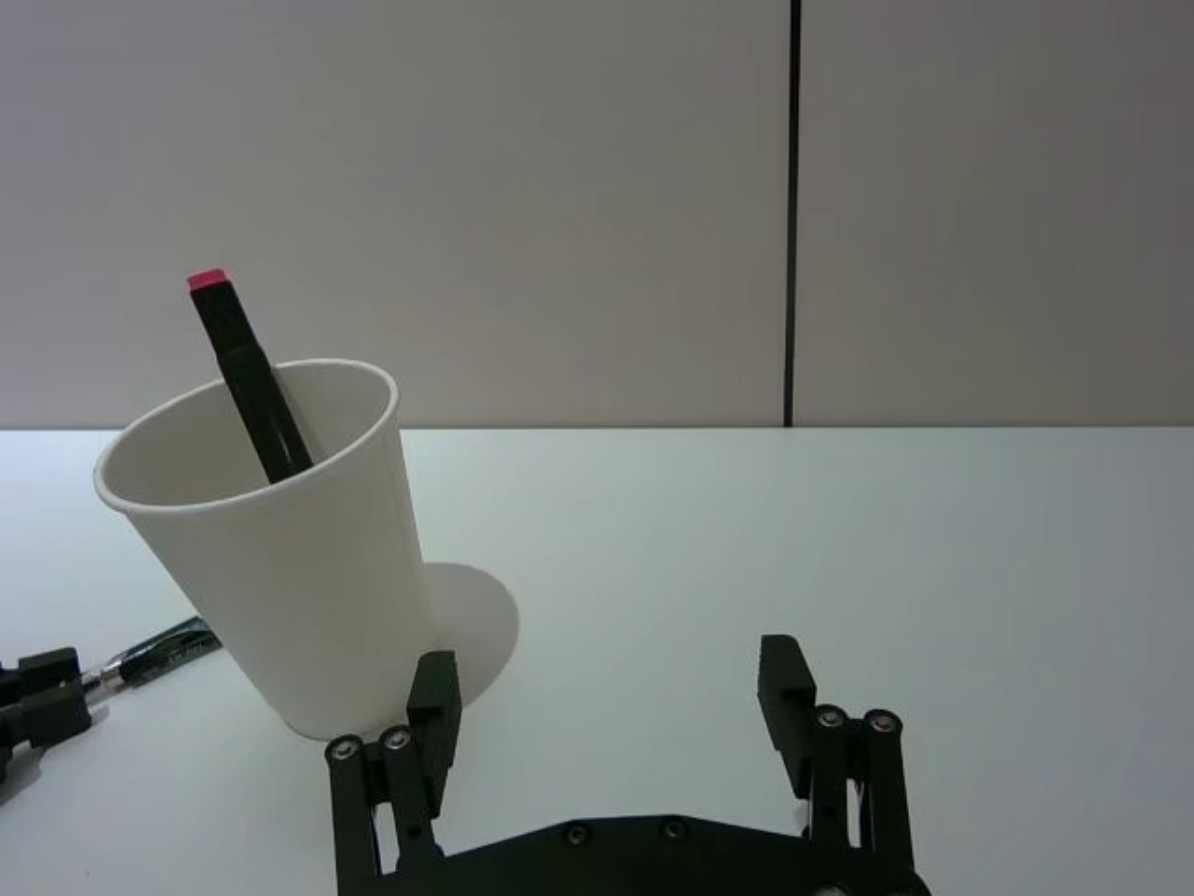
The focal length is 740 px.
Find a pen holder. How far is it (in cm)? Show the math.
Position in the image: (301, 568)
Edge pixels: (169, 572), (414, 534)
Size in pixels = √((414 − 169)² + (572 − 534)²) = 248 px
Physical size ≈ 7.4 cm
Distance from the camera = focal length × physical size / size in pixels = 740 × 7.4 / 248 = 22.1 cm
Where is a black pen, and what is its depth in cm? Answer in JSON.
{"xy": [172, 648], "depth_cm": 30.7}
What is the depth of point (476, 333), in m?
0.405
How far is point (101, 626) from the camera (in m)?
0.343
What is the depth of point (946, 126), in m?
0.308
